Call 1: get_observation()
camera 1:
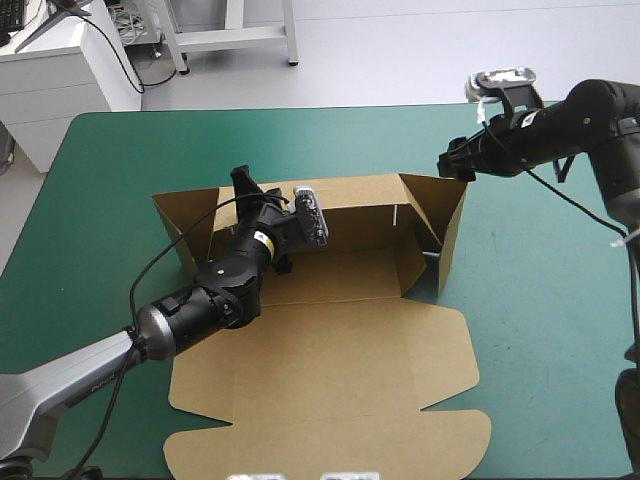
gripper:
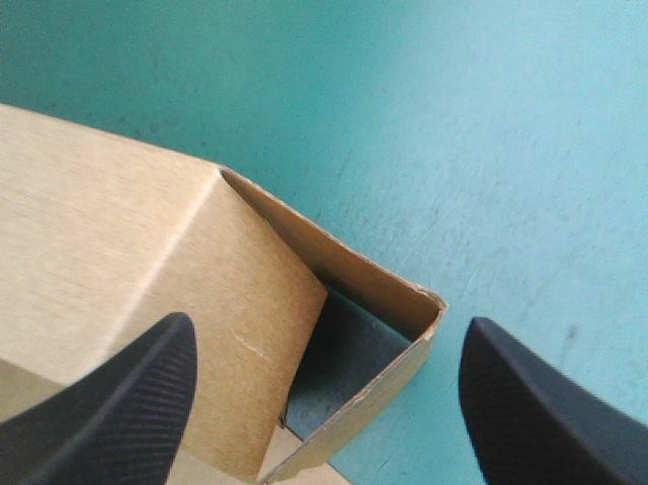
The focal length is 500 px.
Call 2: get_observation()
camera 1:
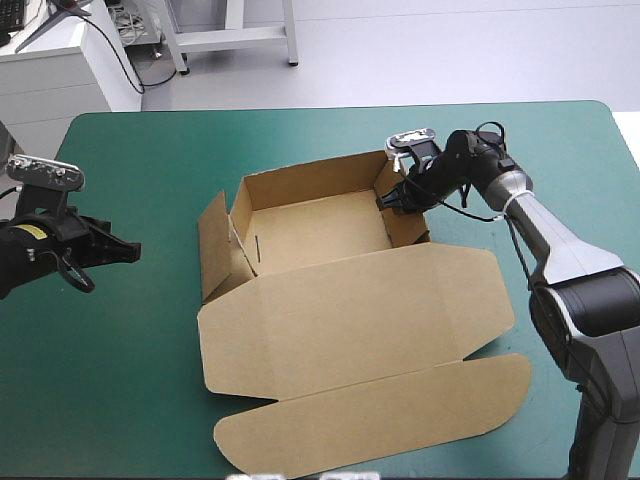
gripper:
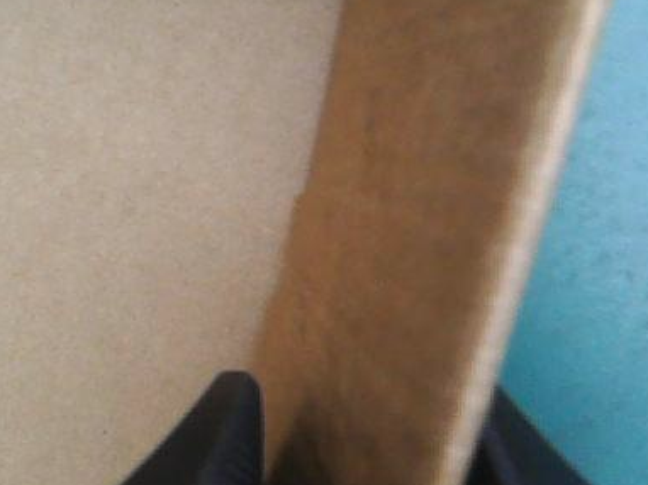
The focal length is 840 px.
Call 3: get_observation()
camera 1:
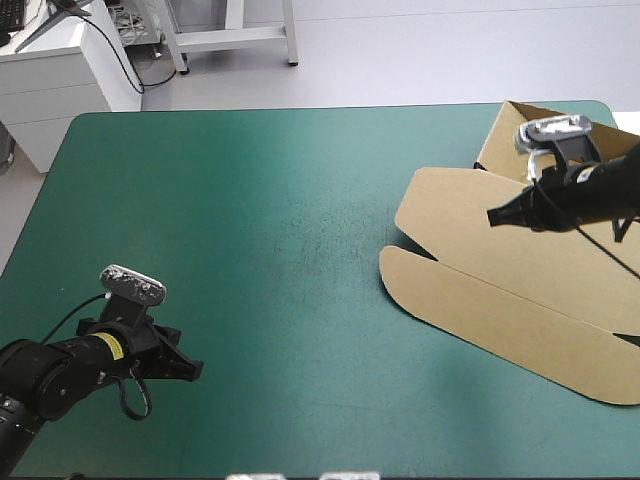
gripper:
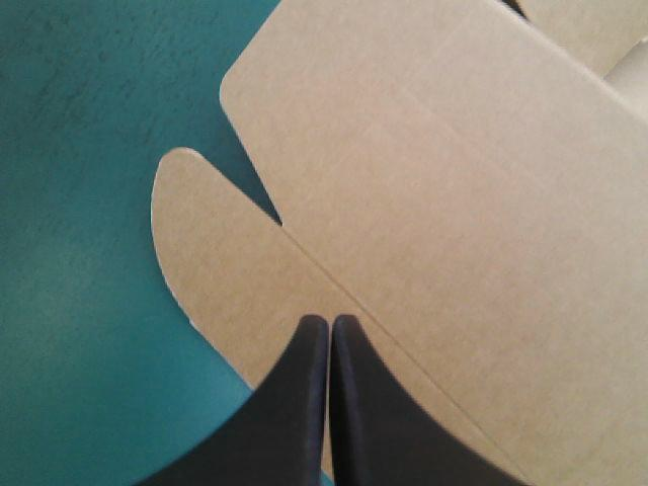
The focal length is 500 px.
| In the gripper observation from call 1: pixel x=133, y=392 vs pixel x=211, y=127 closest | pixel x=133, y=392 |
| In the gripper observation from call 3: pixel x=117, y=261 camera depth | 36.2 cm |
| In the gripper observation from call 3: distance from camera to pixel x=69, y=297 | 36.1 cm |
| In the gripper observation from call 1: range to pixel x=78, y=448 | 6.8 cm |
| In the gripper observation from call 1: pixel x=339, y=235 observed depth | 37.8 cm |
